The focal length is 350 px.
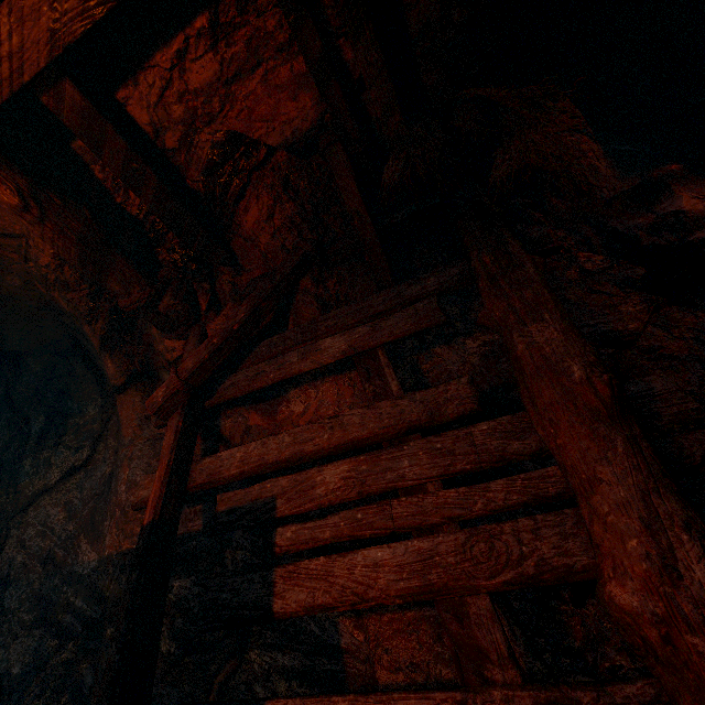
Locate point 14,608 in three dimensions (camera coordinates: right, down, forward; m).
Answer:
(-3.28, 2.49, 3.42)

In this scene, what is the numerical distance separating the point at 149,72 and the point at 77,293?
226cm

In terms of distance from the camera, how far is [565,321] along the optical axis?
1735 mm

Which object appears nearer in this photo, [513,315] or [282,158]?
[513,315]

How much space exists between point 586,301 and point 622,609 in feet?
6.37

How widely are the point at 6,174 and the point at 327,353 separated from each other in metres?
2.42

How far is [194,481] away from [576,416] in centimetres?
242

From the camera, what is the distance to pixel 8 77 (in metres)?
2.17

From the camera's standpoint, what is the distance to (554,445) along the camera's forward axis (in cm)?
150

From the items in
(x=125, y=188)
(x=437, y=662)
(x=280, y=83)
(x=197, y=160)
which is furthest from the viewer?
(x=125, y=188)

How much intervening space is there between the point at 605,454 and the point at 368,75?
2.60 m

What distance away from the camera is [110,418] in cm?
418

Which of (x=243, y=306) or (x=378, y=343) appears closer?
(x=378, y=343)

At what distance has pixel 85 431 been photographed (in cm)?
434

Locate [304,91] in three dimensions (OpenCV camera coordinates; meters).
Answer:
(-0.36, -1.95, 2.64)

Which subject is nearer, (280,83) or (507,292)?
(507,292)

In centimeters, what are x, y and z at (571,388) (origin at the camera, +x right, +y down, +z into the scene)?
(94, 15, 152)

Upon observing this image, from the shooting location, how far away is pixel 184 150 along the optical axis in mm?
2883

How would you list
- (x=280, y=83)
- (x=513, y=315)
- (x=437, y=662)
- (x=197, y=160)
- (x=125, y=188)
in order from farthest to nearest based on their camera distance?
(x=125, y=188) → (x=197, y=160) → (x=280, y=83) → (x=437, y=662) → (x=513, y=315)

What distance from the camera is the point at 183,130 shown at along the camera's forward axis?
9.11 feet

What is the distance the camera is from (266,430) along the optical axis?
9.88 feet

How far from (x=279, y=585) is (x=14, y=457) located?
4.65 m

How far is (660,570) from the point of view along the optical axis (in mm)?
1100
